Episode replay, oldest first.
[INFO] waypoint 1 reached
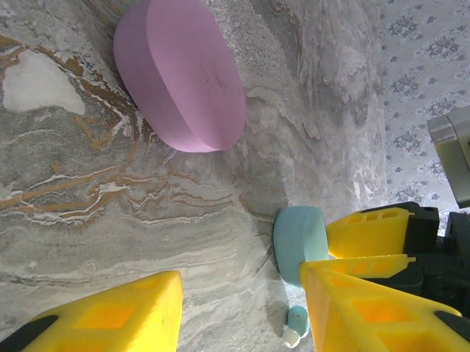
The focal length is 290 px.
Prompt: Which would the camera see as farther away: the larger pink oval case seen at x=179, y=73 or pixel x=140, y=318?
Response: The larger pink oval case seen at x=179, y=73.

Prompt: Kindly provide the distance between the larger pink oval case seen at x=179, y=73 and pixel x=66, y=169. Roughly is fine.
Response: 0.05 m.

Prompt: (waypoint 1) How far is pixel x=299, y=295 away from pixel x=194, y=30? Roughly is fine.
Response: 0.20 m.

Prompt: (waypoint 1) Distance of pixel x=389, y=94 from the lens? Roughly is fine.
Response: 0.60 m.

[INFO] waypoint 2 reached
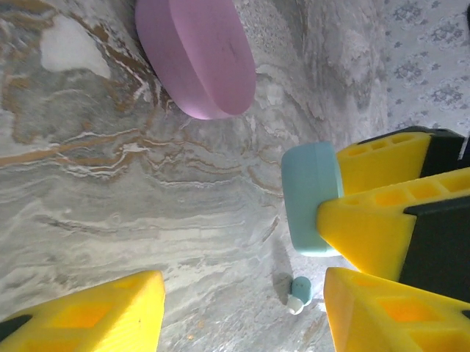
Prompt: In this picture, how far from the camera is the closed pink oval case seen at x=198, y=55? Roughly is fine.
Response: 0.10 m.

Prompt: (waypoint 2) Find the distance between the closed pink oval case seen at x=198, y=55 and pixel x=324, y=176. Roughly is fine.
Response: 0.07 m.

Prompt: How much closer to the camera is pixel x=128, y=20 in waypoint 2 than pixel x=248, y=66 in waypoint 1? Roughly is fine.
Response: 0.07 m.

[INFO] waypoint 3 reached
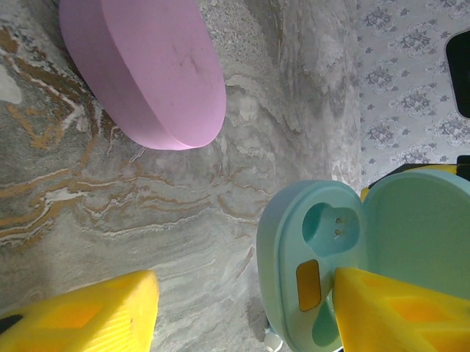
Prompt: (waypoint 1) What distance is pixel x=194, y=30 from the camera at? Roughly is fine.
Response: 0.10 m.

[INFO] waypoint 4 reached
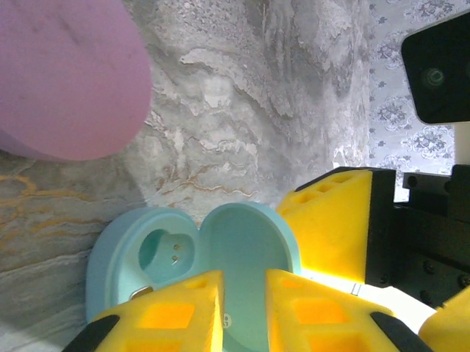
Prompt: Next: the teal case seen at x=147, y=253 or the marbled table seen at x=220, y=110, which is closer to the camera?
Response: The teal case.

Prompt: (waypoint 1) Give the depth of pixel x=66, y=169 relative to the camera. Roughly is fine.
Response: 0.09 m.

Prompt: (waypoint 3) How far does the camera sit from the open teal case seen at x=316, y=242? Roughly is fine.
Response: 0.09 m.

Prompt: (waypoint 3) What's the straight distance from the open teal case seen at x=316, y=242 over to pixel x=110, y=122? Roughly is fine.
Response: 0.08 m.

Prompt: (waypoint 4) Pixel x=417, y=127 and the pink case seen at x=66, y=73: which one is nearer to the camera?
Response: The pink case seen at x=66, y=73.

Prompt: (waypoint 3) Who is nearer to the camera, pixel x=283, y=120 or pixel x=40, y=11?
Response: Pixel x=40, y=11.

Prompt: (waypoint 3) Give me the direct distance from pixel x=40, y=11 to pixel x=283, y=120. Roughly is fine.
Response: 0.17 m.

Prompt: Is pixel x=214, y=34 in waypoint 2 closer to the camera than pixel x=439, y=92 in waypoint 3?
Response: Yep.

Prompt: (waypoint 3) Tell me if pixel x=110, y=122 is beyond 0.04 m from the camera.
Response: Yep.

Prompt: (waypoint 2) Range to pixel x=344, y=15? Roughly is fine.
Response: 0.33 m.

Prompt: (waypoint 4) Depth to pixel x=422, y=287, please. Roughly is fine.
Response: 0.14 m.

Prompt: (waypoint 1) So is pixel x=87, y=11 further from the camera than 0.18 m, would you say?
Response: Nope.

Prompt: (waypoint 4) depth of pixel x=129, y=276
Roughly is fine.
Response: 0.08 m.

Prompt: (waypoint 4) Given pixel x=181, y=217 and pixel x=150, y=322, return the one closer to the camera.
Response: Pixel x=150, y=322.

